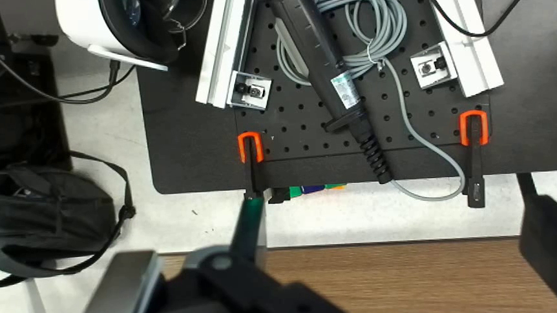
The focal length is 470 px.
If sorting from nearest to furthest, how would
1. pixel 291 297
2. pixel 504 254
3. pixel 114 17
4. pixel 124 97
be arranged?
pixel 291 297, pixel 114 17, pixel 504 254, pixel 124 97

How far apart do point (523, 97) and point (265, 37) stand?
0.316 meters

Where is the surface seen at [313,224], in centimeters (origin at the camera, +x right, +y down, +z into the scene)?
(9.8, 18.6, 129.5)

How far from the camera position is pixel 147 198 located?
61.99 inches

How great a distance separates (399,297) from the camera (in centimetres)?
61.3

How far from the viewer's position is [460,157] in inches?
21.40

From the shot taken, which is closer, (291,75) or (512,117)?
(512,117)

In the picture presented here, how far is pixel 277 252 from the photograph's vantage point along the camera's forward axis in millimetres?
662

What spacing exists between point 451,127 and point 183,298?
1.596 ft

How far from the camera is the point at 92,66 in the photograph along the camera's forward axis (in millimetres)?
1570

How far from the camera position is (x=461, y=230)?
1159mm

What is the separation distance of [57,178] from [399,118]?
1.195 metres

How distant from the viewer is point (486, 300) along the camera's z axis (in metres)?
0.576

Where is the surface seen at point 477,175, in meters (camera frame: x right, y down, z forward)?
(0.225, 0.022, 0.519)

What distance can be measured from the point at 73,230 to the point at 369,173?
1.110m

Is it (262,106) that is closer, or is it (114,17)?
(114,17)

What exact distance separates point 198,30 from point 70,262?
44.43 inches

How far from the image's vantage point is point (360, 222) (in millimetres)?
1251

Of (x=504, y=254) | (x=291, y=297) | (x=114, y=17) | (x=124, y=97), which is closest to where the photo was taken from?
(x=291, y=297)

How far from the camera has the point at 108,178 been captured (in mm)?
1608

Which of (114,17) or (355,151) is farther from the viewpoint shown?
(355,151)

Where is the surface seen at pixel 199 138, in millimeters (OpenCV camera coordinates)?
(-107, -25, 656)

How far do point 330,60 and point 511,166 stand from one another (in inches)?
9.55
